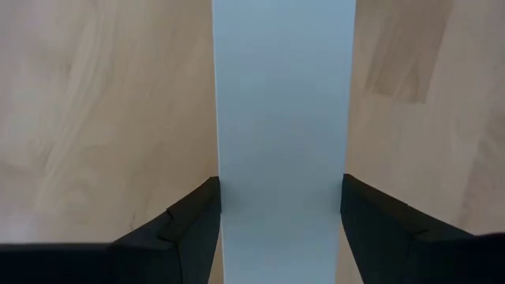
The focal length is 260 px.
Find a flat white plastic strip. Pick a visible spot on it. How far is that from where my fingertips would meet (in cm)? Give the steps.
Where the fingertips would meet: at (278, 189), depth ~ 11.0 cm
Flat white plastic strip: at (285, 102), depth ~ 9.4 cm
Forward = object depth - fingertip depth = 9.4 - 11.0 = -1.6 cm
Right of the fingertips ~ 0.1 cm
Down from the fingertips ~ -3.4 cm
Total distance = sqrt(forward**2 + right**2 + down**2) = sqrt((-1.6)**2 + 0.1**2 + (-3.4)**2) = 3.8 cm
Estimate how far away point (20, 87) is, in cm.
19.6
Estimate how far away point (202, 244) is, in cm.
7.5
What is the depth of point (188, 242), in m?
0.065
